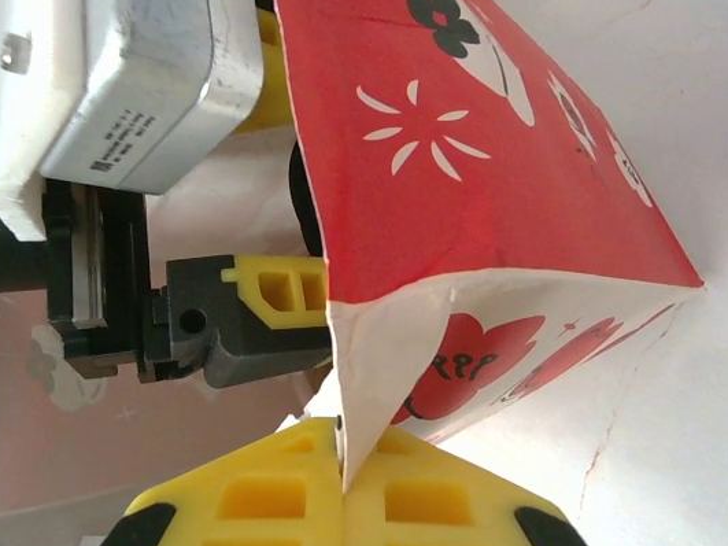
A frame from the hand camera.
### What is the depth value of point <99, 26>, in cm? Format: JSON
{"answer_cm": 6.7}

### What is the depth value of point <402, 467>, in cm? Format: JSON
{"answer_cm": 7.4}

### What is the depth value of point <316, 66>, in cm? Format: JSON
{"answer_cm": 7.7}

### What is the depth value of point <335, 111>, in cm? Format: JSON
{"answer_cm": 7.6}

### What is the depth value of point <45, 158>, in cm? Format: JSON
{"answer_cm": 8.3}

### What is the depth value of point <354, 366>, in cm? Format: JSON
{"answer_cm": 6.9}

